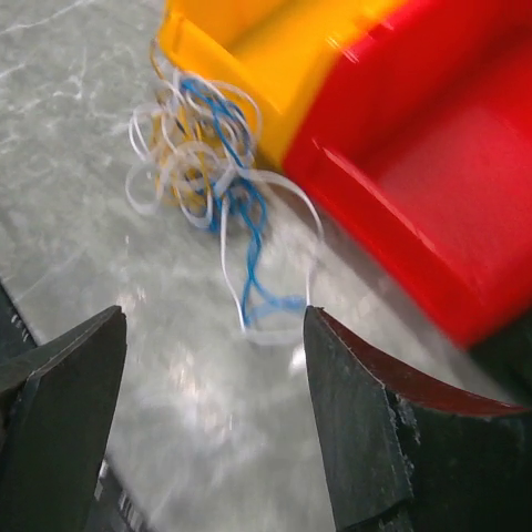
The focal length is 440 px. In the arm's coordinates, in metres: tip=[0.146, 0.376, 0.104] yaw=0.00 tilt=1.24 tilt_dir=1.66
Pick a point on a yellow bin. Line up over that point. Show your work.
Yellow bin: at (274, 49)
Going straight down, the gripper lands at: (263, 355)
Error right in the image: about 0.013 m
Error up in the image: about 0.197 m
Image right, in the arm's axes = (cos(yaw), sin(yaw)) = (cos(0.00), sin(0.00)) = (1.000, 0.000)
Image up, in the arm's axes = (-sin(yaw), cos(yaw)) = (0.000, 1.000)
Move = error right * image right + error up * image up = 0.013 * (1.000, 0.000) + 0.197 * (0.000, 1.000) = (0.013, 0.197) m
Goal = tip + move = (0.146, 0.376) + (0.013, 0.197) = (0.159, 0.573) m
Length of the move = sqrt(0.013^2 + 0.197^2) = 0.197 m
Already lined up (within 0.02 m)? 0.197 >= 0.02, so no
